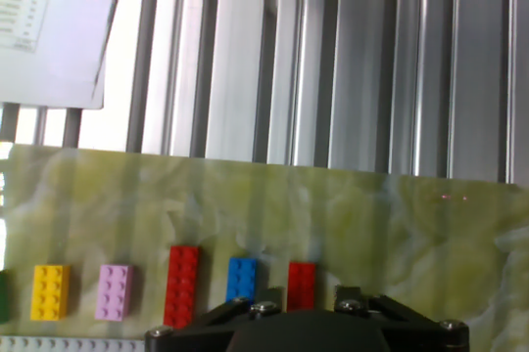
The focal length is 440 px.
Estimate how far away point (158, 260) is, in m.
0.270
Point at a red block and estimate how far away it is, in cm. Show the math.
Pixel: (183, 254)
Opposite edges: (166, 285), (194, 288)
Apparent span = √((194 - 166)² + (288 - 285)²) = 28 px
Real span ≈ 1.6 cm
Depth = focal length · real span / apparent span = 440 · 1.6 / 28 = 25.1 cm
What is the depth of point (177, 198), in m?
0.274
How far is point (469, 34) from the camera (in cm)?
29.2
